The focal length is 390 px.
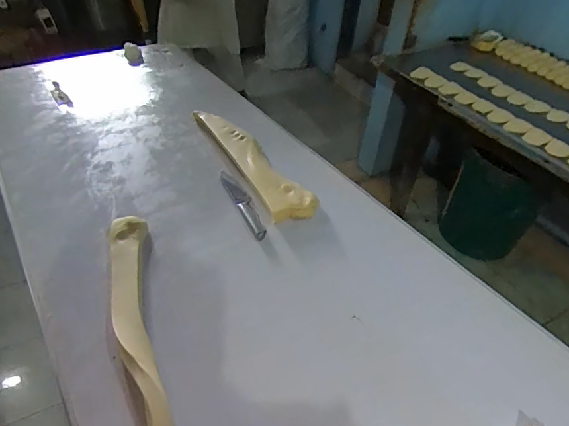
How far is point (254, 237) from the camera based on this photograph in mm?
923

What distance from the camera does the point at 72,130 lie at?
123.2 centimetres

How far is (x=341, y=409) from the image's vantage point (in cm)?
68.3

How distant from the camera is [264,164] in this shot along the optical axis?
1.080 m

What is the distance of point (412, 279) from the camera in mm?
820

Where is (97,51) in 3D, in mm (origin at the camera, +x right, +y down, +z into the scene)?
(-762, -657, 1586)

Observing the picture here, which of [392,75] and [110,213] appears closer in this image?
[110,213]

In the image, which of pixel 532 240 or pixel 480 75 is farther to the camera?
pixel 532 240

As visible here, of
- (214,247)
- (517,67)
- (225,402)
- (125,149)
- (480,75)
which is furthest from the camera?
(517,67)

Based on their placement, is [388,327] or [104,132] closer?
[388,327]

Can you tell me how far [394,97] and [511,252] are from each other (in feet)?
3.321

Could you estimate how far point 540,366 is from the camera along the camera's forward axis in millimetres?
733

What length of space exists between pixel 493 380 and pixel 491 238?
146.6 centimetres

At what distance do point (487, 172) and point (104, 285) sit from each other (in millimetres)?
1841

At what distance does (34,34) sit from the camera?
2.204 meters

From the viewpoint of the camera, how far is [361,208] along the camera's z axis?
1.029 metres

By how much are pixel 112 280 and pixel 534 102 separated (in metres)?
1.617

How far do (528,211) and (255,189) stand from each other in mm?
1524

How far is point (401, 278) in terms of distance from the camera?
2.713ft

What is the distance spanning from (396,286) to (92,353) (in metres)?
0.592

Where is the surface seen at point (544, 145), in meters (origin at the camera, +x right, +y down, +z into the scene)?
(0.851, -0.222, 1.275)

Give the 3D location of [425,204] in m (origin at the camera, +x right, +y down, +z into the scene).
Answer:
(0.807, -0.047, 2.222)

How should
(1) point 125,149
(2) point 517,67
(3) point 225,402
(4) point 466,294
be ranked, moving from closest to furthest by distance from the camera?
1. (3) point 225,402
2. (4) point 466,294
3. (1) point 125,149
4. (2) point 517,67
